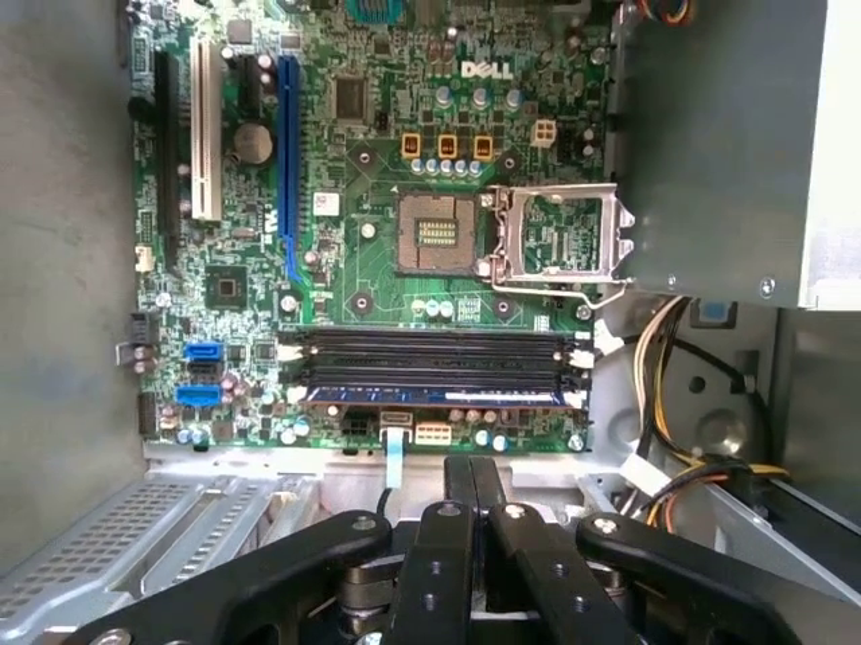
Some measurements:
[INFO] the processor socket at pixel (439, 237) est. width: 4 centimetres
[INFO] the ram at pixel (439, 397) depth (from camera): 27 centimetres
